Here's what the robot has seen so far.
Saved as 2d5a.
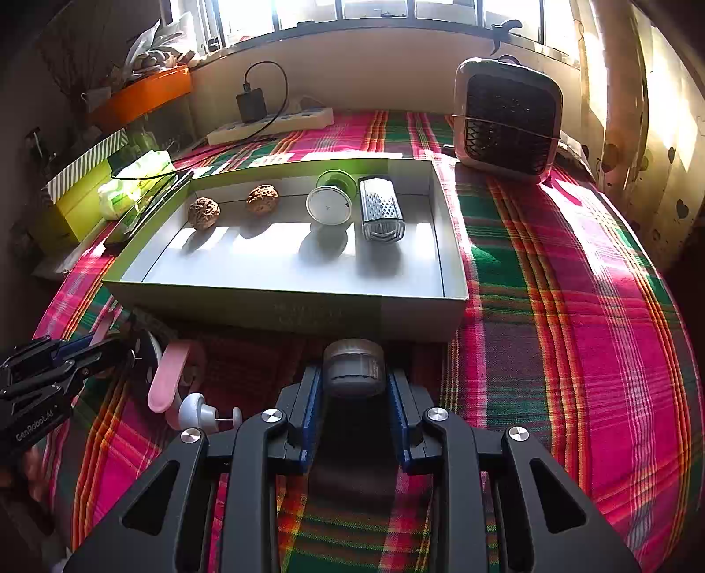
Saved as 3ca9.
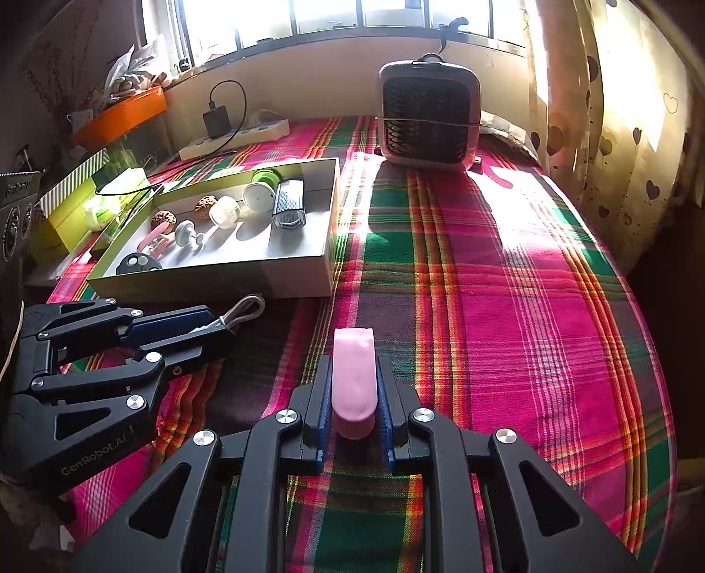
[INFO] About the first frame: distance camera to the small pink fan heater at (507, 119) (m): 0.192
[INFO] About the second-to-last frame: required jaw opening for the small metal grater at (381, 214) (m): 0.026
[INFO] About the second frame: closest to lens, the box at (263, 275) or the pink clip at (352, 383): pink clip
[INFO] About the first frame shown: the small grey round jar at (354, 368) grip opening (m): 0.026
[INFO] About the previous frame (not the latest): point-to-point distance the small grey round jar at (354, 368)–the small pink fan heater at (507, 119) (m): 0.269
